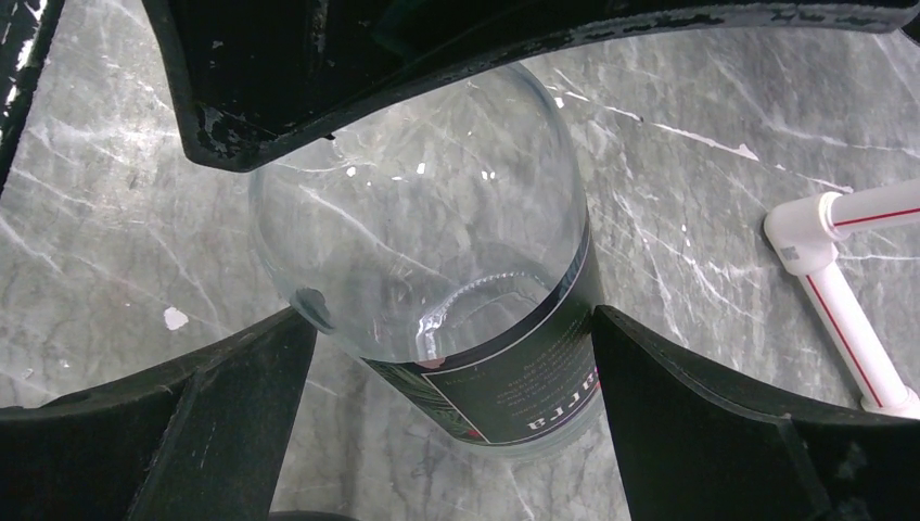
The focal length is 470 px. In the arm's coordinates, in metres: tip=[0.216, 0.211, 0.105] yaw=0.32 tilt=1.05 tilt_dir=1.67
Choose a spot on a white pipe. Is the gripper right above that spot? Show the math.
White pipe: pixel (883, 206)
Going straight down, the gripper lands at: (389, 321)
Offset right in the image ≈ 0.276 m
Offset up in the image ≈ 0.067 m
Image right, in the arm's axes = (cos(yaw), sin(yaw)) = (cos(0.32), sin(0.32)) = (0.949, 0.315)
Image up, in the arm's axes = (-sin(yaw), cos(yaw)) = (-0.315, 0.949)
Move = offset right · image right + offset up · image up = 0.276 · (0.949, 0.315) + 0.067 · (-0.315, 0.949) = (0.241, 0.151) m
Goal = tip + move = (0.216, 0.211) + (0.241, 0.151) = (0.457, 0.362) m
Length of the move = √(0.241² + 0.151²) = 0.284 m
Lined up (within 0.02 m)? 0.284 ≥ 0.02, so no
